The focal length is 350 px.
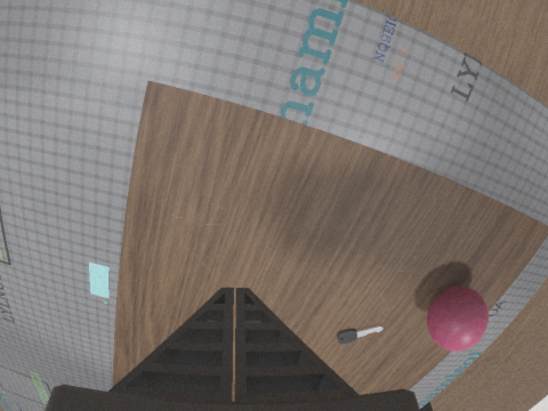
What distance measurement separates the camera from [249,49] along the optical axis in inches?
6.77

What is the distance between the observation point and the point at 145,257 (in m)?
0.240

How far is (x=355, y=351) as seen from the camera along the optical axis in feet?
1.046

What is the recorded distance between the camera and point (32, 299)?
0.261 m

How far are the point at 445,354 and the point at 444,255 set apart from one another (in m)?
0.168

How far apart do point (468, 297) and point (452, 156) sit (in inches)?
4.64

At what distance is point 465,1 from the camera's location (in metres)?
0.918

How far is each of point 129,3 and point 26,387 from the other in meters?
0.510

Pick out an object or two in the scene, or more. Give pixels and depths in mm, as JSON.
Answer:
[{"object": "key", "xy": [355, 333], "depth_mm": 298}, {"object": "ball", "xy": [458, 319], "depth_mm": 240}]

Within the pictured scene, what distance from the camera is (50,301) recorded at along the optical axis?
26.3cm

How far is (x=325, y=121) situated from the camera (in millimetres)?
197

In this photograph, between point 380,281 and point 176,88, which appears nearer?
point 176,88

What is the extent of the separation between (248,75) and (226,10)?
0.038m

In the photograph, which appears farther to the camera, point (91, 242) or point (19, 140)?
point (91, 242)

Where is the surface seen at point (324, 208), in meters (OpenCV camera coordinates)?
(0.034, 0.002, 0.228)

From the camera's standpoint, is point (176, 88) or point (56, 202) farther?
point (56, 202)

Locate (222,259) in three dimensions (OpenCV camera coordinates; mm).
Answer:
(-37, 39, 245)

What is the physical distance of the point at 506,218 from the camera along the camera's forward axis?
24.6cm
